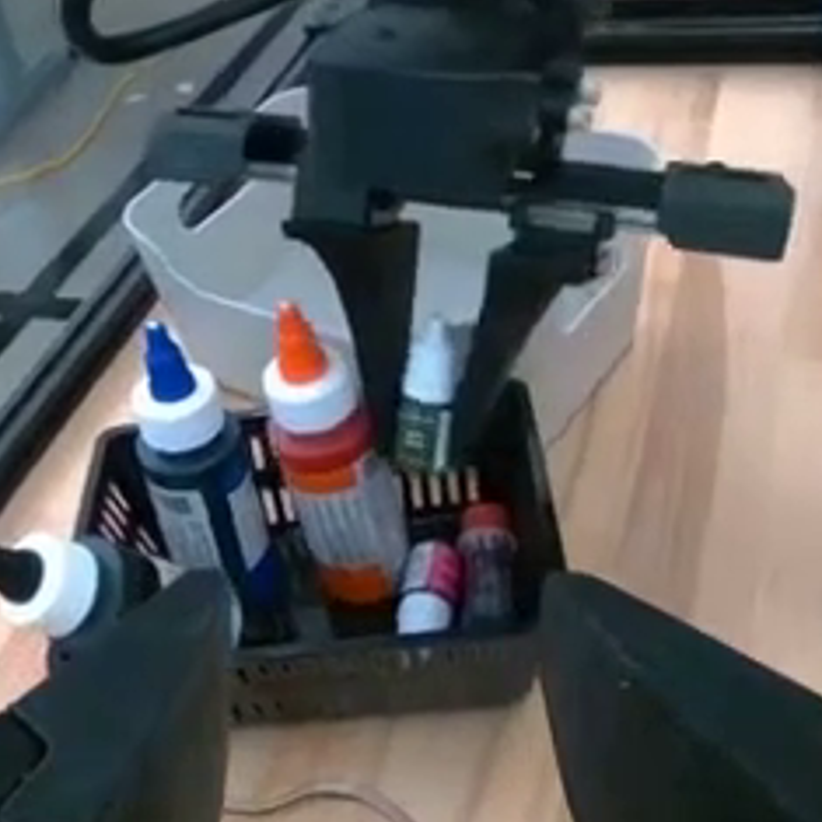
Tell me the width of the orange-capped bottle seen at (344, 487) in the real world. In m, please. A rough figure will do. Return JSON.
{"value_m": 0.03}
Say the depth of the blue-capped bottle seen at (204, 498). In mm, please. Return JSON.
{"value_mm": 360}
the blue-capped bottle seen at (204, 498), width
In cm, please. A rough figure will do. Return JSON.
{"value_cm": 3}
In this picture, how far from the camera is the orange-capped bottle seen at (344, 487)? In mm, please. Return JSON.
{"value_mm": 358}
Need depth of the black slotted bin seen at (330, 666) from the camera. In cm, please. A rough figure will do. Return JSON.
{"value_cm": 34}
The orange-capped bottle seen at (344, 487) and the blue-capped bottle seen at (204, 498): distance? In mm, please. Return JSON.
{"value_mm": 44}
